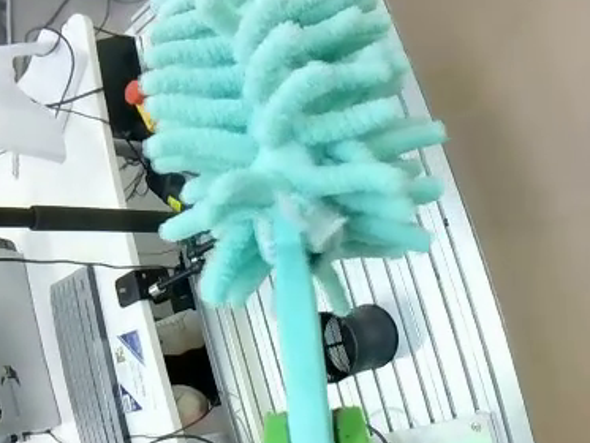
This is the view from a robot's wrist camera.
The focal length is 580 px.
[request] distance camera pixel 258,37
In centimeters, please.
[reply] 13.7 centimeters
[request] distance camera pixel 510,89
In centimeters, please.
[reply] 49.9 centimeters
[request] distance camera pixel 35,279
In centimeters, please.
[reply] 89.6 centimeters
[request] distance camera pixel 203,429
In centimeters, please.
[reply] 76.8 centimeters
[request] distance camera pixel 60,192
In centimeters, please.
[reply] 86.2 centimeters
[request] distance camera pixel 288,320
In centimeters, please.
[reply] 13.1 centimeters
